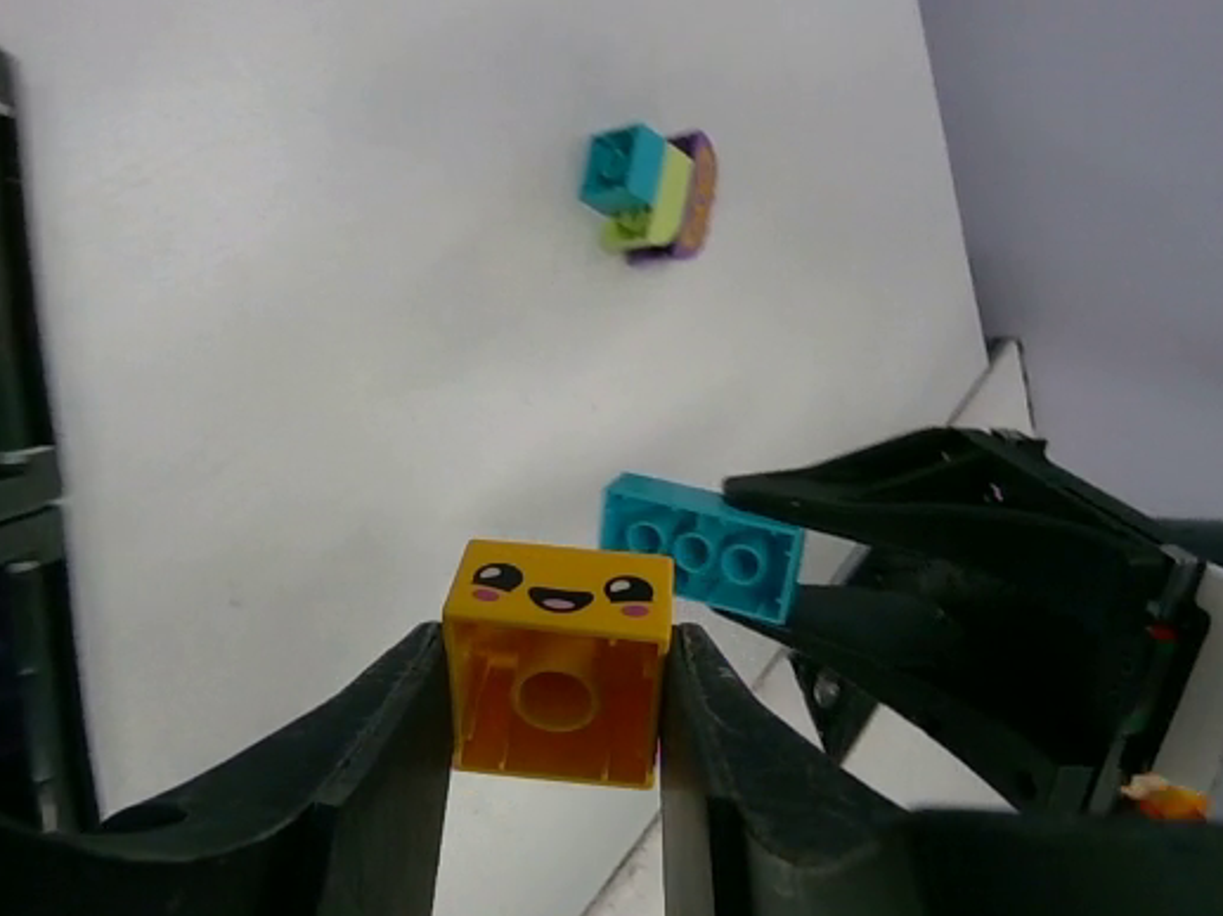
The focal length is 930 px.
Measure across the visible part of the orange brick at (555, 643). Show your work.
Physical size ~ 3.7 cm
Edges: (543, 779), (564, 548)
Apparent size = sqrt((564 - 543)**2 + (779 - 548)**2) = 232 px
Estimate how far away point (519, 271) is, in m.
0.407
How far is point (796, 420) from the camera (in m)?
0.572
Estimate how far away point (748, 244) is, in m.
0.518
